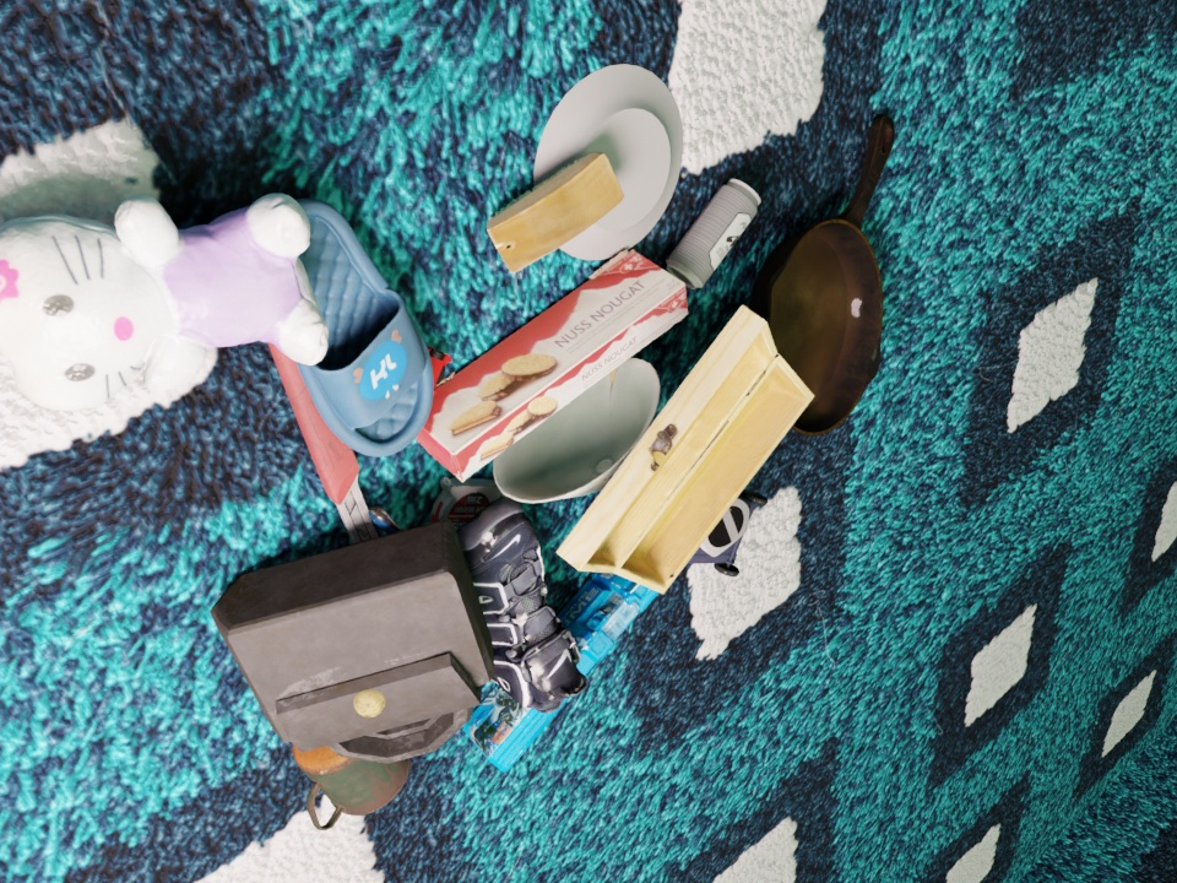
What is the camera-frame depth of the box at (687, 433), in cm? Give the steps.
Opposite edges: (768, 323), (580, 571)
Physical size across the view: about 27.7 cm
Size in the image = sqrt((768 - 580)^2 + (571 - 323)^2) = 311 px
Focal length: about 1130 px
Distance = focal length * physical size / size in the image = 1130 * 27.7 / 311 = 100.6 cm
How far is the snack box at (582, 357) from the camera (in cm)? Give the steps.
Opposite edges: (427, 453), (670, 273)
Physical size across the view: about 26.7 cm
Size in the image = sqrt((670 - 427)^2 + (453 - 273)^2) = 302 px
Distance = focal length * physical size / size in the image = 1130 * 26.7 / 302 = 99.9 cm
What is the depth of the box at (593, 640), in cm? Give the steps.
Opposite edges: (631, 581), (484, 757)
Physical size across the view: about 24.6 cm
Size in the image = sqrt((631 - 484)^2 + (757 - 581)^2) = 229 px
Distance = focal length * physical size / size in the image = 1130 * 24.6 / 229 = 121.4 cm
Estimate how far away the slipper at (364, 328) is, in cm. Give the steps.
Opposite edges: (300, 203), (411, 442)
Physical size across the view: about 19.6 cm
Size in the image = sqrt((411 - 300)^2 + (442 - 203)^2) = 264 px
Distance = focal length * physical size / size in the image = 1130 * 19.6 / 264 = 83.9 cm
